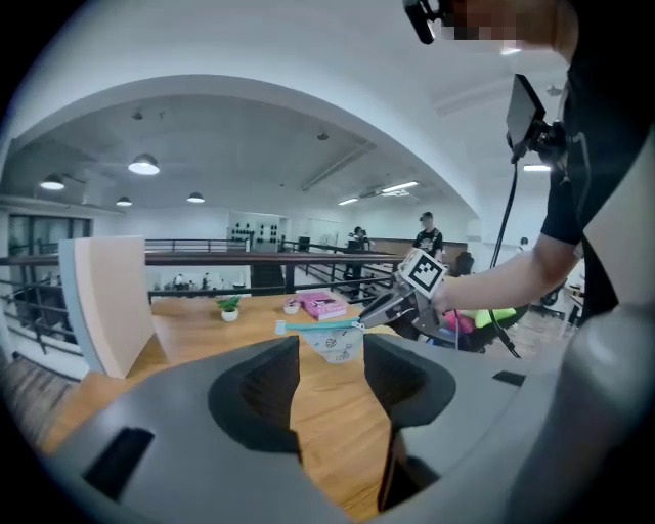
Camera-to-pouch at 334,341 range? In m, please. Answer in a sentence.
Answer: Measured from the camera, the pouch at 334,341 is 0.32m away.
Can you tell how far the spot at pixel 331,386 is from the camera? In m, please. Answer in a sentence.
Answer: The spot at pixel 331,386 is at a depth of 0.31m.
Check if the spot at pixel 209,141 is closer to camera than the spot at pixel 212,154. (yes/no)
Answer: Yes
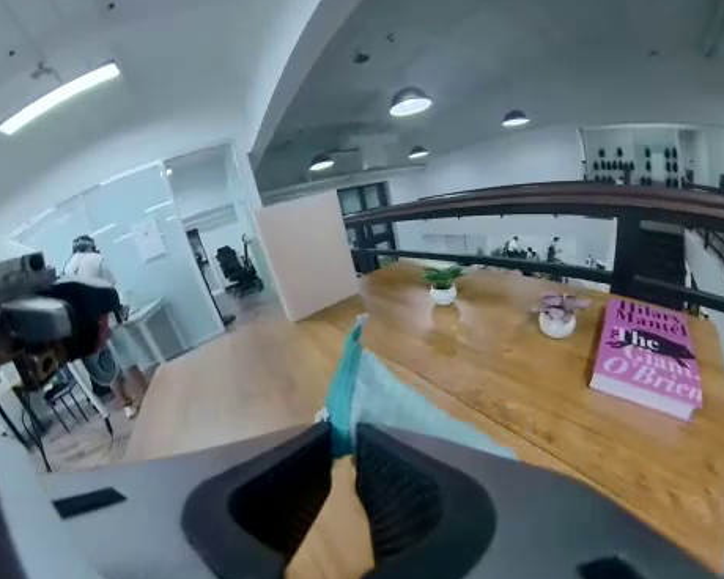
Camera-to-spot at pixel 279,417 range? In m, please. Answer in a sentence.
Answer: Measured from the camera, the spot at pixel 279,417 is 0.33m away.
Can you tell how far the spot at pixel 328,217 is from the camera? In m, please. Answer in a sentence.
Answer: The spot at pixel 328,217 is at a depth of 0.66m.
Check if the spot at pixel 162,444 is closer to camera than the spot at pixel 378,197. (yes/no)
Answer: Yes
